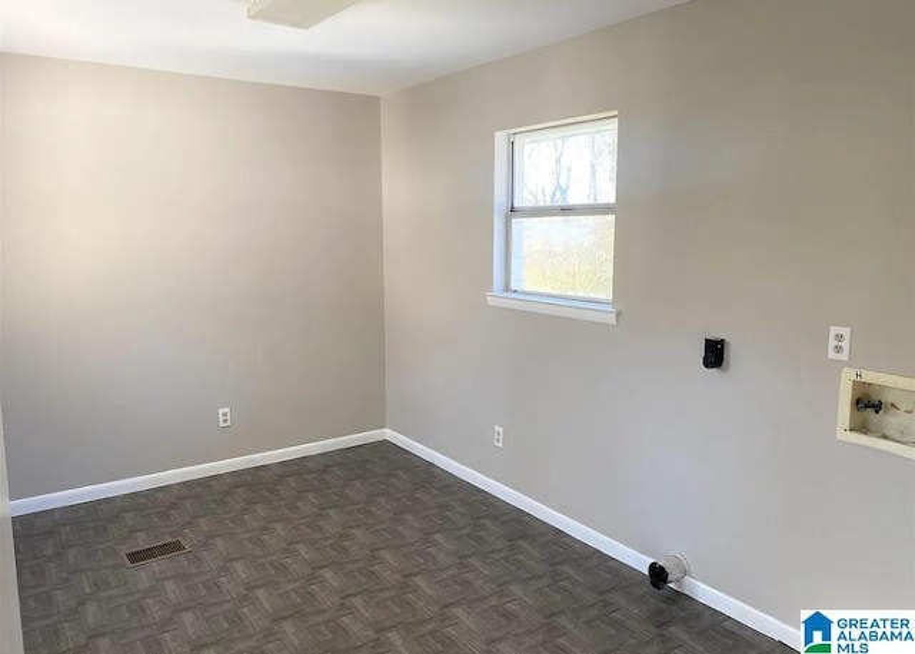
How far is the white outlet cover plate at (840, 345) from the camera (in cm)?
228.5
